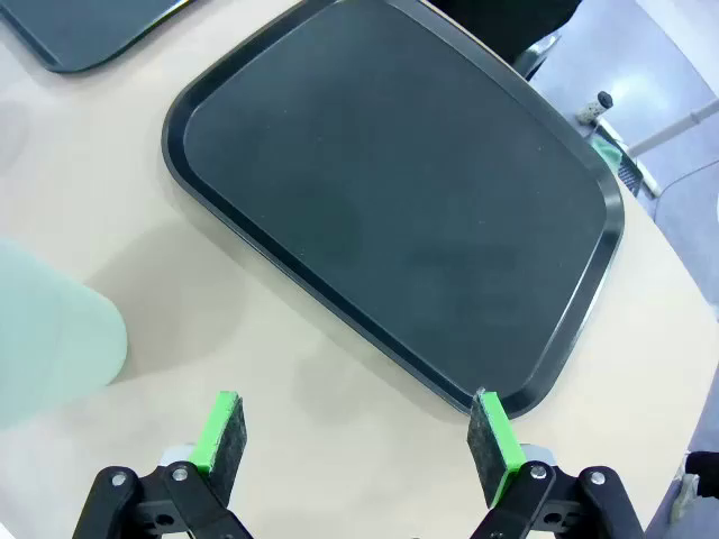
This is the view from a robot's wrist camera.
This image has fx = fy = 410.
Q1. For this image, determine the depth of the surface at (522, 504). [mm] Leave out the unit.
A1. 74

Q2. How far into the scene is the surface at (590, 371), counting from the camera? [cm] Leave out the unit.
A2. 30.0

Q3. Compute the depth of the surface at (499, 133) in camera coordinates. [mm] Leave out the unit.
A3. 311

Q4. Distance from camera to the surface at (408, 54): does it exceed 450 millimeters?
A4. no

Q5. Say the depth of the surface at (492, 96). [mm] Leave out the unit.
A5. 317

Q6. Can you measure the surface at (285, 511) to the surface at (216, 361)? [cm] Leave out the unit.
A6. 11.1

